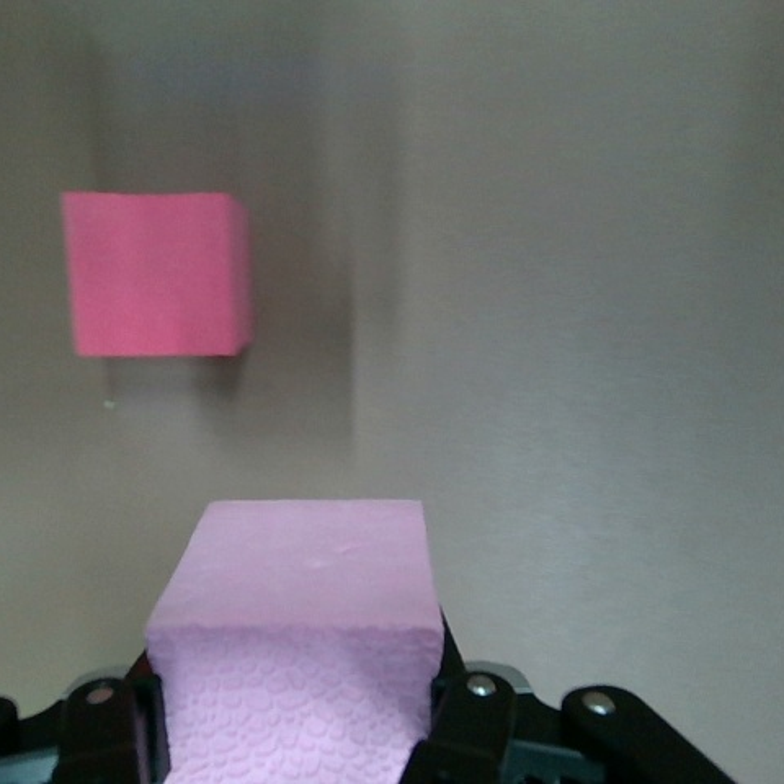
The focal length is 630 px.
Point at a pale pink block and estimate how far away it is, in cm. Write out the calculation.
Location: (298, 632)
Endpoints: (147, 642), (441, 642)
Span in pixels = 441 - 147 = 294 px
Actual span: about 5.5 cm
Depth = focal length * actual span / span in pixels = 630 * 5.5 / 294 = 11.8 cm
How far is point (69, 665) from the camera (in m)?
0.336
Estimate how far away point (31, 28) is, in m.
0.278
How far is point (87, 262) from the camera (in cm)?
22.8
